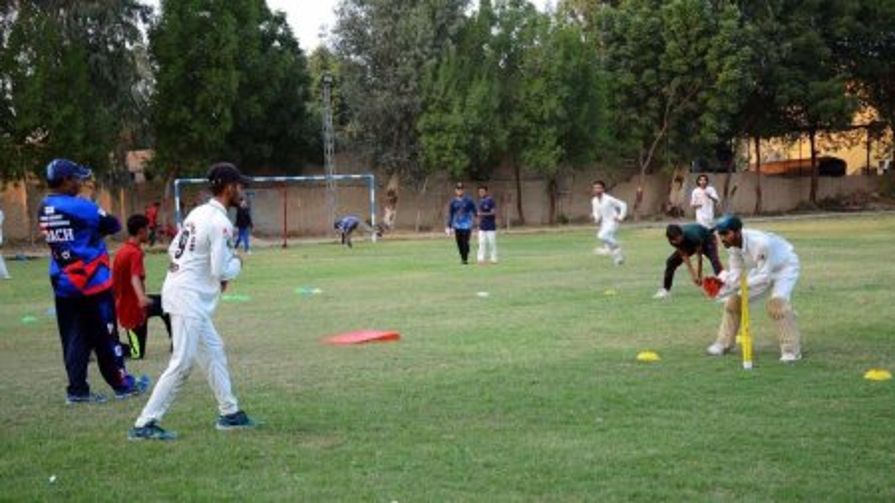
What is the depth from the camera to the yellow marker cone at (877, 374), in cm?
901.6
